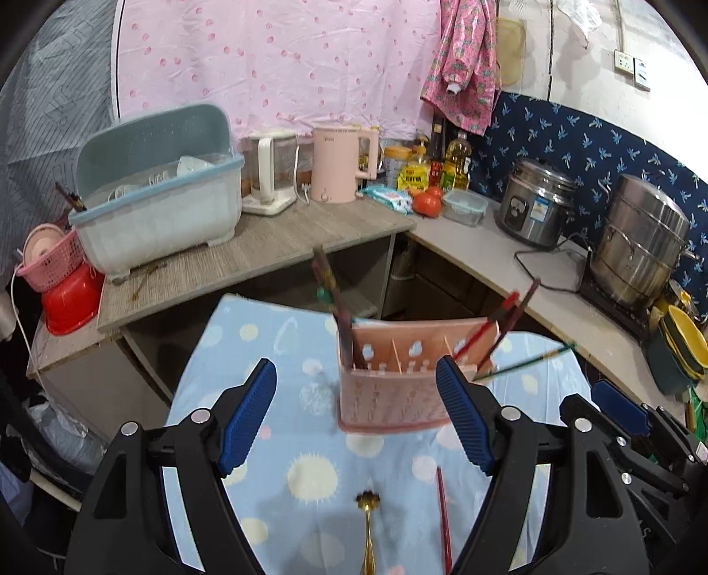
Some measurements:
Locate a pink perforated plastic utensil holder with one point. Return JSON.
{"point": [390, 398]}
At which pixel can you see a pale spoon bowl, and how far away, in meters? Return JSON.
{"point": null, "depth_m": null}
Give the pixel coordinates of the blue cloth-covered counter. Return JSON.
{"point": [283, 336]}
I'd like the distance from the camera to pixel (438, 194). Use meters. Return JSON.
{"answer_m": 0.836}
